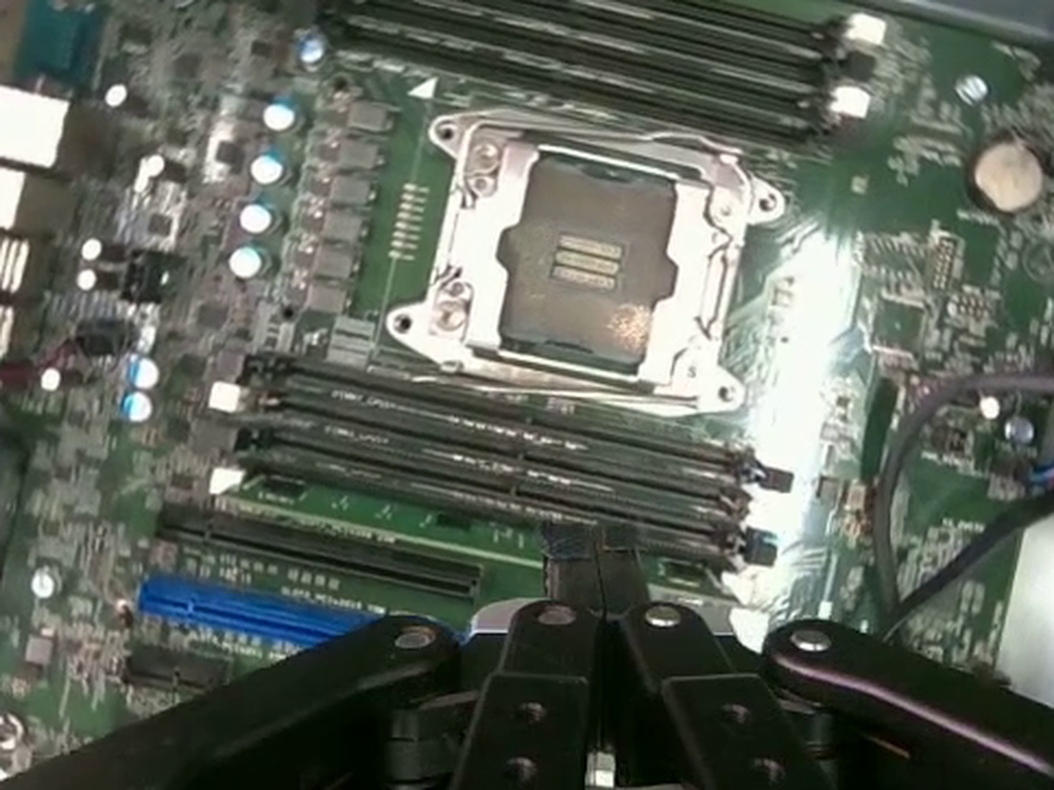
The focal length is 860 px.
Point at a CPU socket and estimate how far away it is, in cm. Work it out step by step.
Location: (590, 245)
Endpoints: (441, 230), (731, 293)
Size in the image = √((731 - 441)² + (293 - 230)²) = 297 px
Physical size ≈ 8.4 cm
Distance = focal length × physical size / size in the image = 860 × 8.4 / 297 = 24.3 cm
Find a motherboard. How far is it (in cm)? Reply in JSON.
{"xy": [478, 230], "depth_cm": 23.9}
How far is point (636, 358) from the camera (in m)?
0.245
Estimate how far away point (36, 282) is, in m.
0.234
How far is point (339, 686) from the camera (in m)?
0.089
